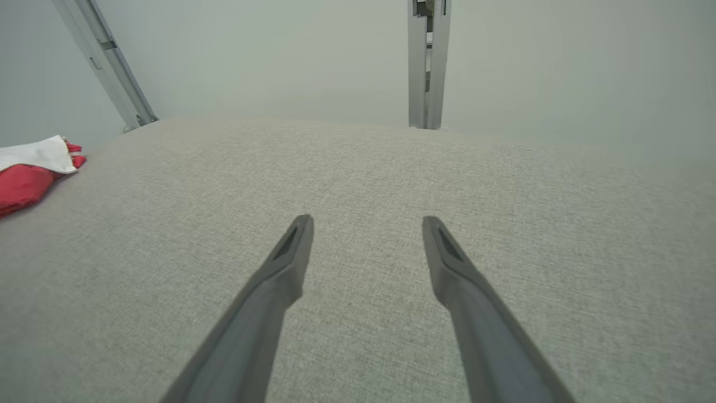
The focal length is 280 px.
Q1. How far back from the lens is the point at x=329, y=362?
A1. 146 mm

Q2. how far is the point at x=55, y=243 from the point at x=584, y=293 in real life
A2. 440 mm

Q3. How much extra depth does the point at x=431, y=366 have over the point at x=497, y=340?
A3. 77 mm

